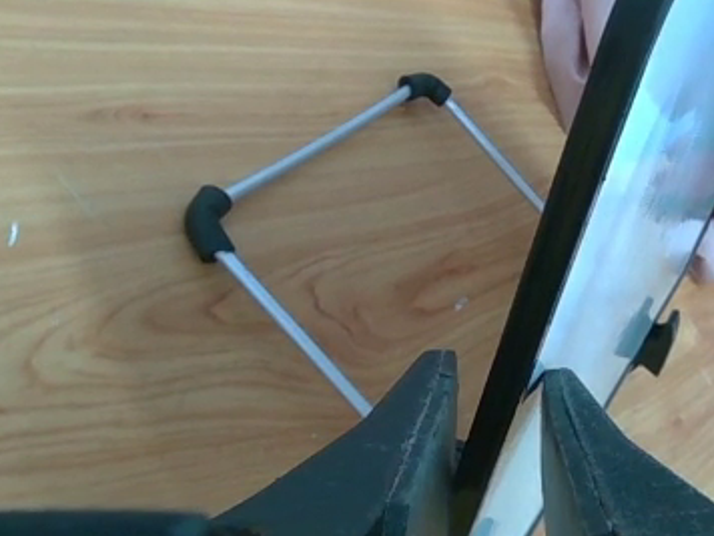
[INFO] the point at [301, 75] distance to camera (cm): 34.2
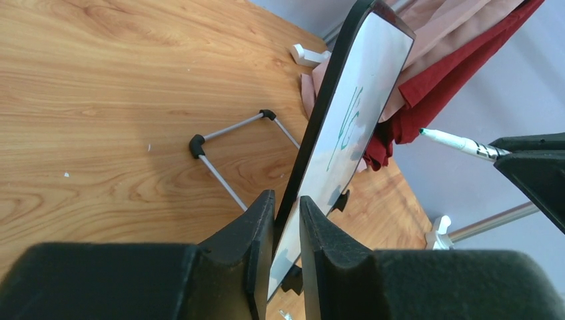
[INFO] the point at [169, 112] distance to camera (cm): 26.9
